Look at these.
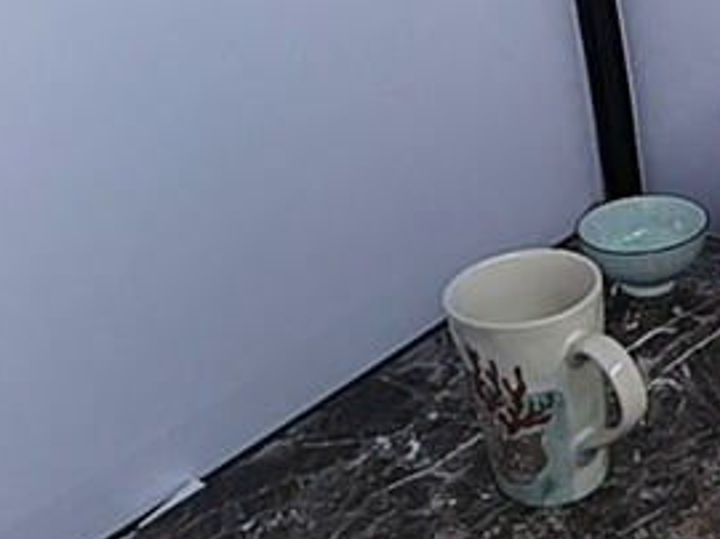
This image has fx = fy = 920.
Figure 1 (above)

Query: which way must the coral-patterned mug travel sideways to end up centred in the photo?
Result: left
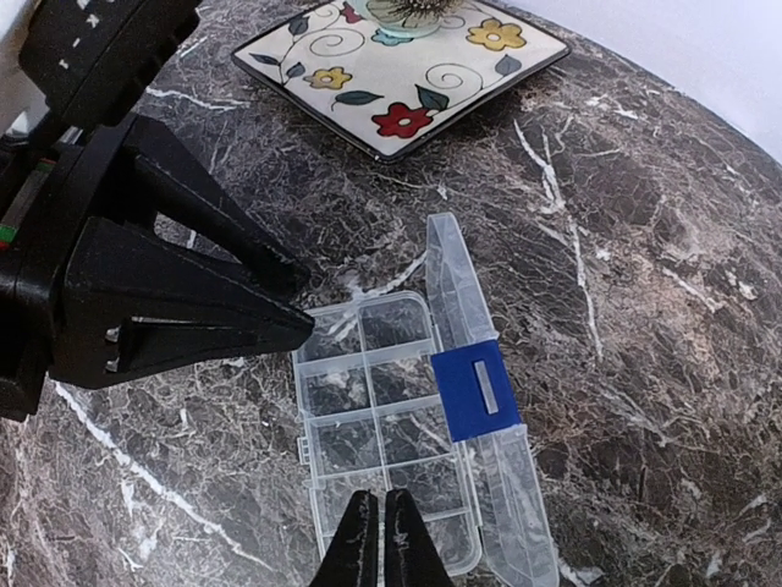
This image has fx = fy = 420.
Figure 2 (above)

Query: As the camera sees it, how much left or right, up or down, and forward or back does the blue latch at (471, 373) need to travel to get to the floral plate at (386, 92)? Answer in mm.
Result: left: 20, up: 163, forward: 161
